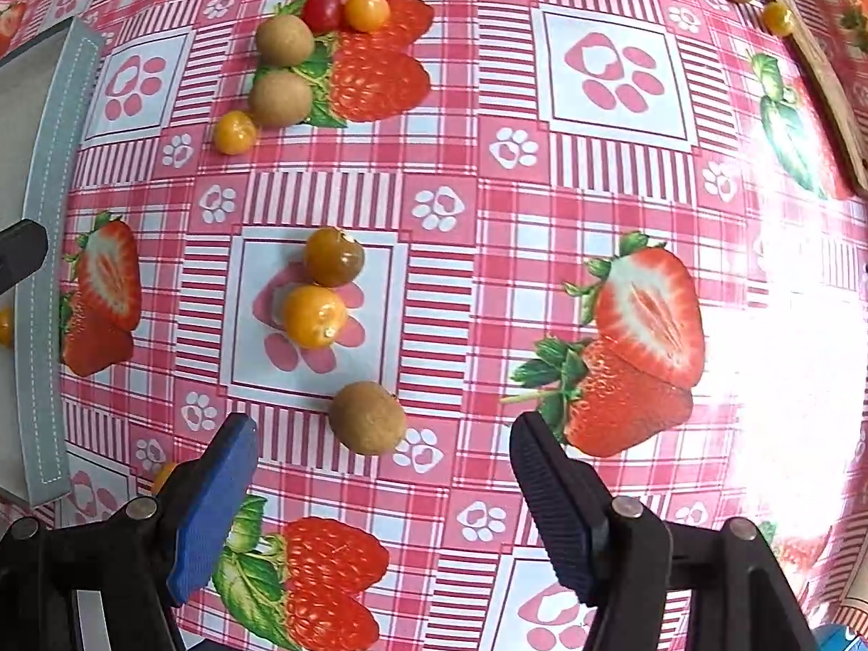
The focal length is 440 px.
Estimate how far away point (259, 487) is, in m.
0.175
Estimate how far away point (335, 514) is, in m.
0.169
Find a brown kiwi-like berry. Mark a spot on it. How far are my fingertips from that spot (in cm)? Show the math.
Where the fingertips would meet: at (386, 428), depth: about 12.9 cm
Brown kiwi-like berry: at (367, 417), depth: about 14.5 cm
Ahead = object depth - fingertip depth = 14.5 - 12.9 = 1.6 cm
Right of the fingertips: about -0.6 cm
Down from the fingertips: about 0.1 cm
Total distance = sqrt(ahead^2 + right^2 + down^2) = sqrt(1.6^2 + (-0.6)^2 + 0.1^2) = 1.7 cm
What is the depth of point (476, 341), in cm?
16.3
